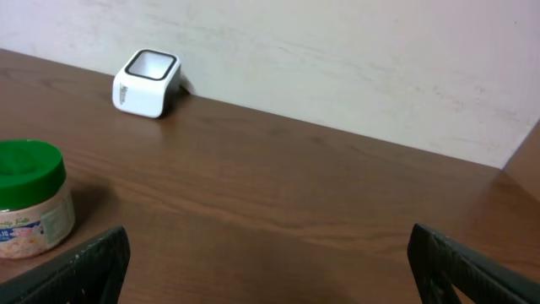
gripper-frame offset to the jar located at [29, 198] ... Left 7 in, down 2 in, forward 4 in
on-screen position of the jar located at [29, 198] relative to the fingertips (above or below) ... Above
